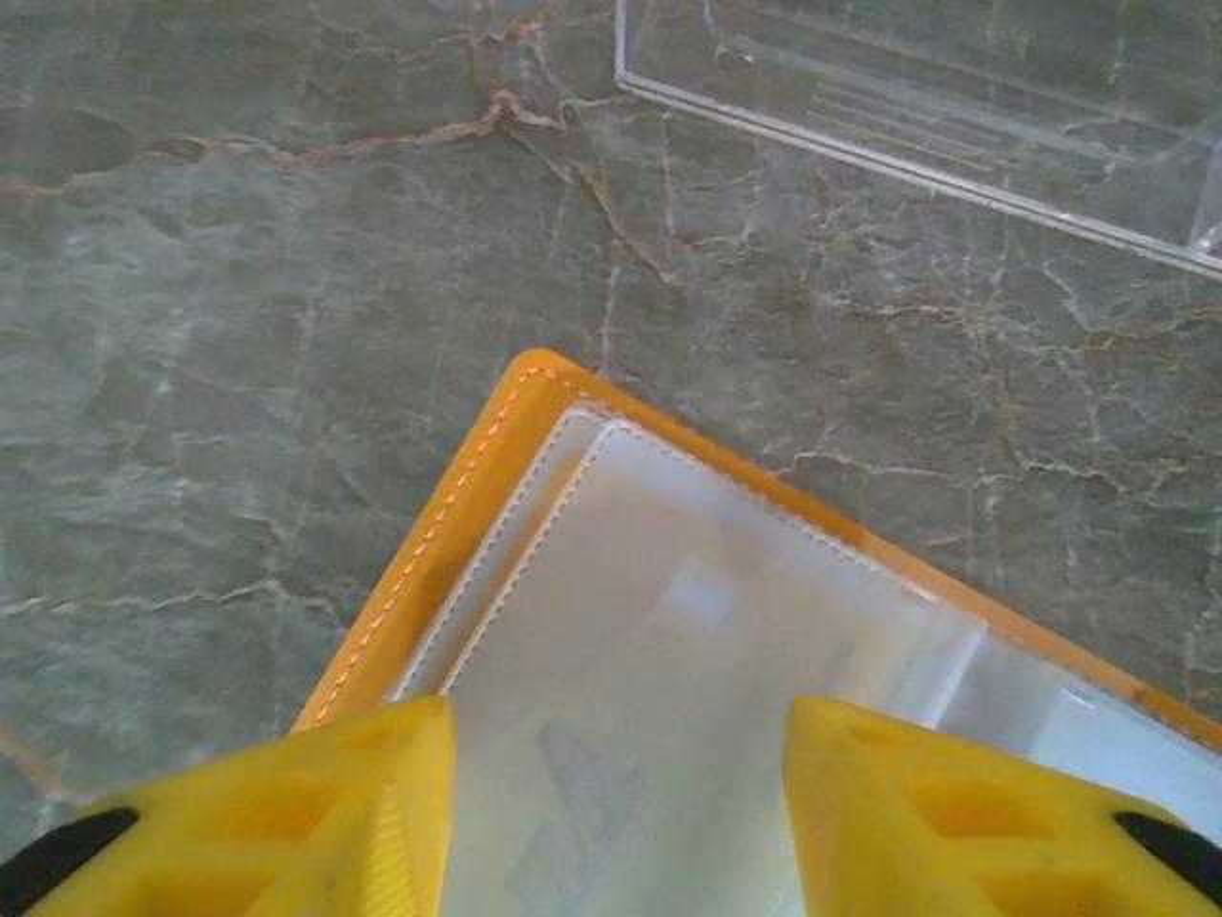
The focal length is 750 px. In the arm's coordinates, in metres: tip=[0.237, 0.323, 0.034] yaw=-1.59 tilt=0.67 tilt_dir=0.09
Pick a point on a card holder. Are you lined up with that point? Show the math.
Card holder: pixel (669, 650)
Going straight down, the gripper lands at: (630, 716)
Gap right in the picture ≈ 0.006 m
Gap up in the picture ≈ 0.009 m
Picture right, in the arm's axes = (cos(yaw), sin(yaw)) = (cos(-1.59), sin(-1.59)) = (-0.019, -1.000)
Picture up, in the arm's axes = (-sin(yaw), cos(yaw)) = (1.000, -0.019)
Move = gap right * picture right + gap up * picture up = 0.006 * (-0.019, -1.000) + 0.009 * (1.000, -0.019) = (0.009, -0.006) m
Goal = tip + move = (0.237, 0.323) + (0.009, -0.006) = (0.246, 0.317) m
Distance to move = sqrt(0.009^2 + (-0.006)^2) = 0.011 m
Lined up (within 0.02 m)? 0.011 < 0.02, so yes
